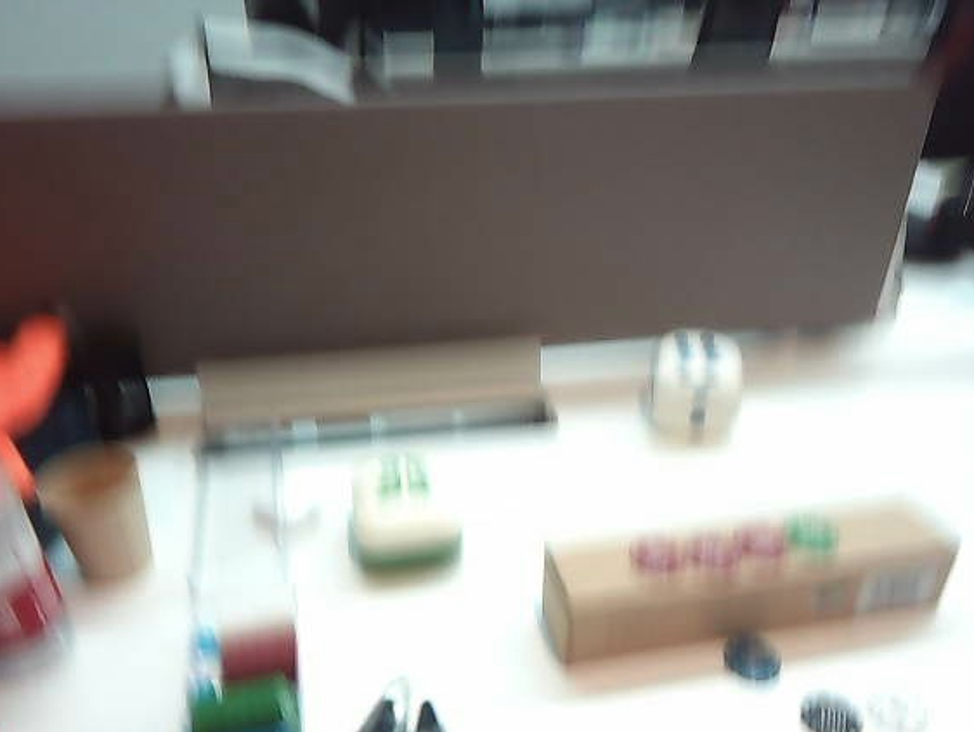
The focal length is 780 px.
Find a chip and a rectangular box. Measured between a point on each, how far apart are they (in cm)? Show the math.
Chip: pixel (751, 656), depth ≈ 55.6 cm
Rectangular box: pixel (751, 573), depth ≈ 54.1 cm
Gap across the image ≈ 6.2 cm
Depth gap = 55.6 - 54.1 = 1.5 cm
Total distance = √(gap across the image² + depth gap²) = √(6.2² + 1.5²) = 6.4 cm
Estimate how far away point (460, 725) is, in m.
0.515
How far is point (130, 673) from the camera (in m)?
0.558
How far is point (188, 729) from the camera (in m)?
0.480
